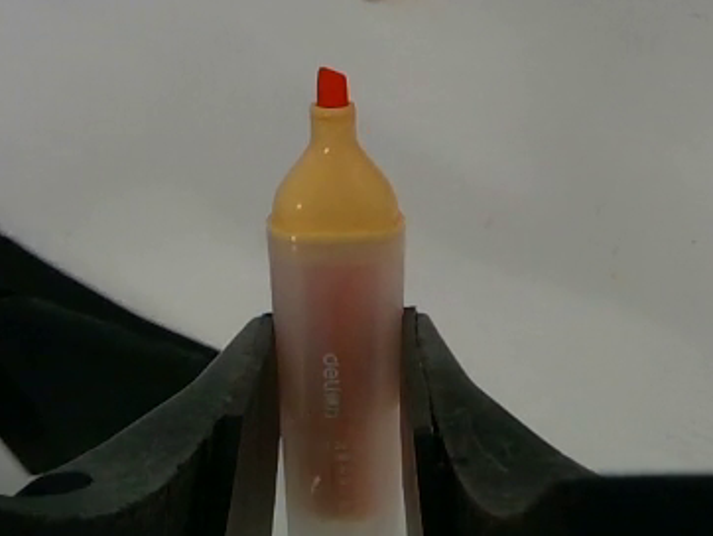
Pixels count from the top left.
Looking at the spot at [367, 83] and the uncapped orange highlighter at [335, 249], the camera sits closer to the uncapped orange highlighter at [335, 249].
The spot at [499, 176] appears at a camera distance of 30.5 cm.
Measured from the camera, the spot at [450, 412] is 9.6 cm away.
The spot at [284, 190] sits 13.0 cm from the camera.
The depth at the spot at [383, 158] is 32.9 cm.
Measured from the camera, the spot at [481, 460] is 8.1 cm away.
